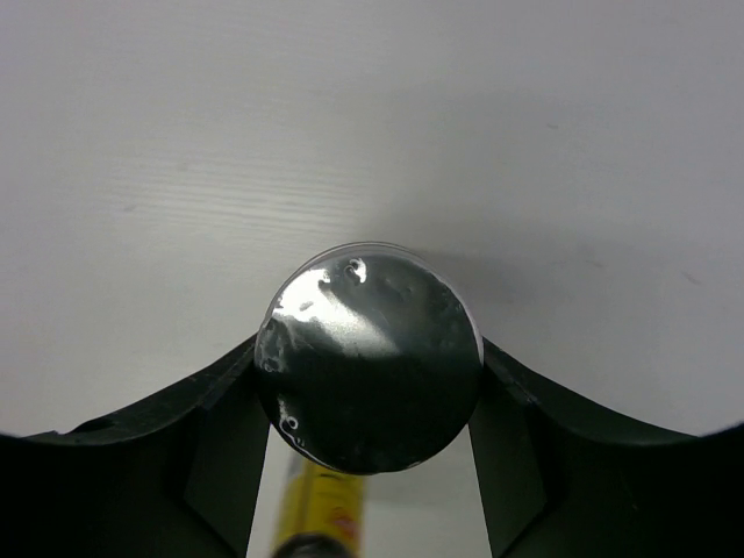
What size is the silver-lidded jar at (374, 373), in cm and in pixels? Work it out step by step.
Physical span ≈ 5.5 cm
Opposite edges: (314, 260), (421, 461)
Apparent span = √((421 - 314)² + (461 - 260)²) = 228 px
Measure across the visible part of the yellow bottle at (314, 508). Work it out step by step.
Physical span ≈ 4.1 cm
Opposite edges: (282, 506), (363, 513)
Apparent span = √((363 - 282)² + (513 - 506)²) = 81 px
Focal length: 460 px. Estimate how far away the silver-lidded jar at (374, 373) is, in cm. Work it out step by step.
Depth = focal length · physical span / apparent span = 460 · 5.5 / 228 = 11.1 cm
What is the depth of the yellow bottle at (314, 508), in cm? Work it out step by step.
Depth = focal length · physical span / apparent span = 460 · 4.1 / 81 = 23.3 cm
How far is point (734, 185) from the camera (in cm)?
26.5
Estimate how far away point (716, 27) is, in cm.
25.9
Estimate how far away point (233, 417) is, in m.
0.10
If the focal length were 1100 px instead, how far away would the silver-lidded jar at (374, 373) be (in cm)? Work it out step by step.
Depth = focal length · physical span / apparent span = 1100 · 5.5 / 228 = 26.5 cm
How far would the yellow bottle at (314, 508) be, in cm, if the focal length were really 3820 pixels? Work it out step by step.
Depth = focal length · physical span / apparent span = 3820 · 4.1 / 81 = 193.4 cm
